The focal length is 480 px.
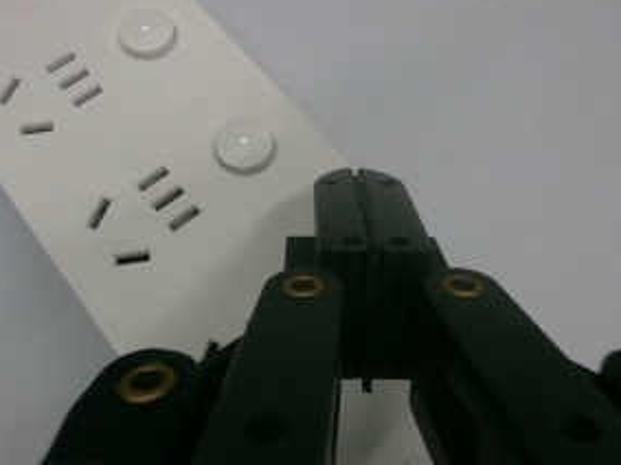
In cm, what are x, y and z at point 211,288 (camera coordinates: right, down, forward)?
(-2.2, 1.2, 10.6)

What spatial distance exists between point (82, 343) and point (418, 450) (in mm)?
91

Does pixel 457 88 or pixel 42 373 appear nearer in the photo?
pixel 42 373

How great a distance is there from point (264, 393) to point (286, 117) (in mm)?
82

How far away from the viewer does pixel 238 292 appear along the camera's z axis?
4.16 inches

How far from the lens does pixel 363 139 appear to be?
0.155 m

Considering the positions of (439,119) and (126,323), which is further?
(439,119)

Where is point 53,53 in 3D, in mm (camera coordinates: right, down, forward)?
(-66, -46, 125)

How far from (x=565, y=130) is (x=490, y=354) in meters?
0.125

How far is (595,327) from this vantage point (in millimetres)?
135

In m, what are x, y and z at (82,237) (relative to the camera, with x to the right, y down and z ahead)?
(-0.051, 0.001, 0.108)

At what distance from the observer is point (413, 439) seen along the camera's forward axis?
9.6 cm

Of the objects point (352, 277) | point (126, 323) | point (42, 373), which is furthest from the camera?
point (42, 373)

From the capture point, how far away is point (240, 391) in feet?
0.184

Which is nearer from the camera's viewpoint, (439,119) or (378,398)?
(378,398)

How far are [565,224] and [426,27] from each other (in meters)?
0.084

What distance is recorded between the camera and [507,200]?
0.485ft

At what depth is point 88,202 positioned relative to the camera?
0.111 m

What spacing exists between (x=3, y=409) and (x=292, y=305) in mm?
100

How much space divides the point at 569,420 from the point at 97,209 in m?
0.101

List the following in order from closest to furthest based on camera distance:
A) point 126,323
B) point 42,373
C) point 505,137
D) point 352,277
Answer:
point 352,277, point 126,323, point 42,373, point 505,137

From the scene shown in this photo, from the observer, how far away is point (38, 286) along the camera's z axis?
0.135 m

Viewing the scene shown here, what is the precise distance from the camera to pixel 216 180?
0.376 feet
